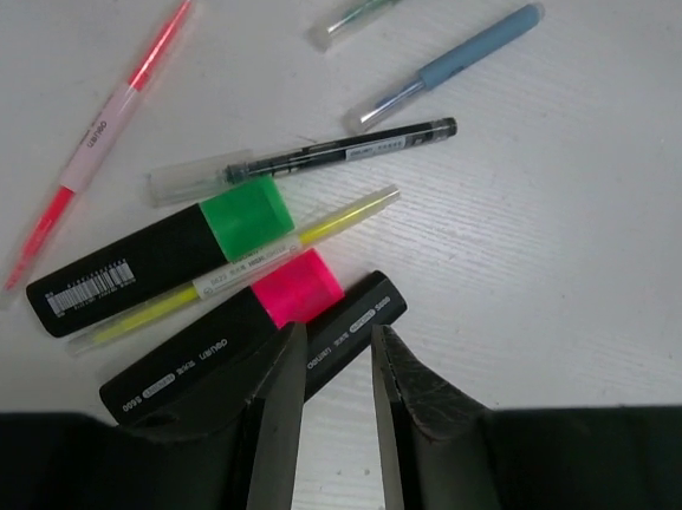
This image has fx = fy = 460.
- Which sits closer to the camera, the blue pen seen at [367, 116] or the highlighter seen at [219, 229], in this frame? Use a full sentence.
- Comparing the blue pen seen at [367, 116] and the highlighter seen at [219, 229], the smaller distance from the camera belongs to the highlighter.
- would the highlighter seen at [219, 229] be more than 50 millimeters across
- No.
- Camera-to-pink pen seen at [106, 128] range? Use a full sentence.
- The camera is separated from the pink pen seen at [106, 128] by 182 millimeters.
